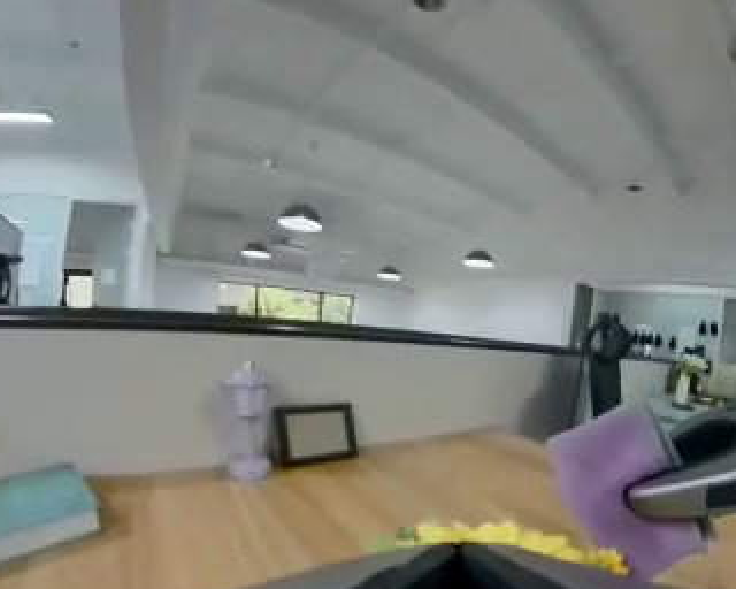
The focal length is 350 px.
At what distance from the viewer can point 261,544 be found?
1.138 feet

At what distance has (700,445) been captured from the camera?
0.531 feet

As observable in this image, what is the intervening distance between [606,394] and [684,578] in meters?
0.83

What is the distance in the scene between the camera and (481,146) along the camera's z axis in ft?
14.32

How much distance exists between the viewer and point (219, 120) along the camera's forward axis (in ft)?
13.88

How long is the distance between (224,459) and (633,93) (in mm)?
4231

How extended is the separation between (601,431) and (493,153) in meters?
4.94

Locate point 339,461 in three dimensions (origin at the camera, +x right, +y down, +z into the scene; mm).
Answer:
(-66, 317, 627)

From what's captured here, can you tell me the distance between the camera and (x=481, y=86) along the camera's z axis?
3.39 metres

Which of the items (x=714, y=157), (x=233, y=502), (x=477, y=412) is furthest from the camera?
(x=714, y=157)

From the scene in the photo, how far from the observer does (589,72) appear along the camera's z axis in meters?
2.69

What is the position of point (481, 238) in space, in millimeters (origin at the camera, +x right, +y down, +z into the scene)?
(2080, -1111, 6338)

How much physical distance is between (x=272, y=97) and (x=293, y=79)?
393 mm

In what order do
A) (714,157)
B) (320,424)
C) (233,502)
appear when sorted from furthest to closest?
1. (714,157)
2. (320,424)
3. (233,502)

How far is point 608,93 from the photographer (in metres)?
2.86

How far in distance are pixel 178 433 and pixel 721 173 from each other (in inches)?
221.52

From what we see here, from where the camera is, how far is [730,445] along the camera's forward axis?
0.464 feet

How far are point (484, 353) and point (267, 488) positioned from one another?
652 millimetres

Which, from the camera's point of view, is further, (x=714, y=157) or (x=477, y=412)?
(x=714, y=157)

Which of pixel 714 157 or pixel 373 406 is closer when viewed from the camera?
pixel 373 406

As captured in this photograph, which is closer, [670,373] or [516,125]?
[670,373]

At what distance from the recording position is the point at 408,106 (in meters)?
3.89

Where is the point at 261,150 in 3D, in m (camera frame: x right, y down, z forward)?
(-1.497, -1.990, 4.877)
